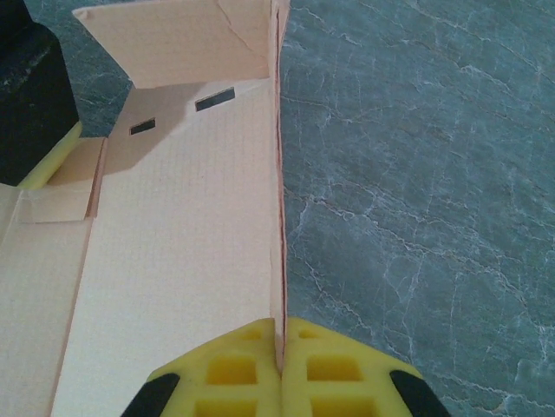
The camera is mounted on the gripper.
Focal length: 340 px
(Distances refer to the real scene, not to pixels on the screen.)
distance point [534, 73] and point [466, 171]
~12.1 centimetres
For this image, determine the depth of point [466, 171].
~21.5 centimetres
So how far away from us is point [252, 289] in this picture?
~12.8 centimetres
Tell me the distance between the camera and point [323, 367].
~7.2 centimetres
the depth at point [136, 347]?
~13.1 centimetres
How far off is point [397, 201] from whoever took this picture?
~19.8 centimetres
How far is point [41, 235] from me, looking through this camera?
~14.9 centimetres
What depth would a depth sensor at the camera report for point [534, 73]?
~26.0 centimetres
